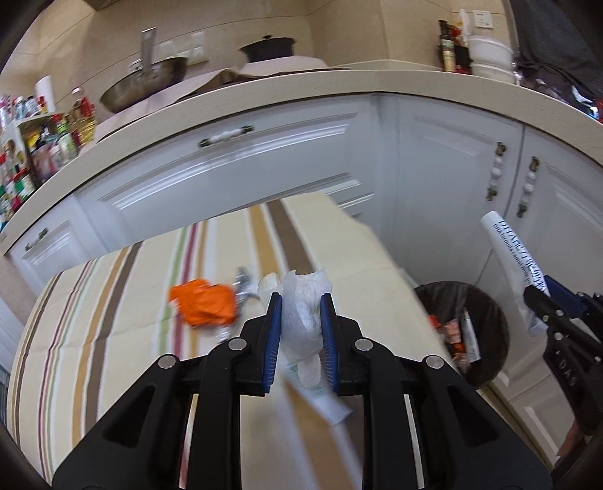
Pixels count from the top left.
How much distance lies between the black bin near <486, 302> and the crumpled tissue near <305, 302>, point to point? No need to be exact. 53 cm
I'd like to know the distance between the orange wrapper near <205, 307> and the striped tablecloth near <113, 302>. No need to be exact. 22 cm
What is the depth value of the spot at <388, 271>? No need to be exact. 24 cm
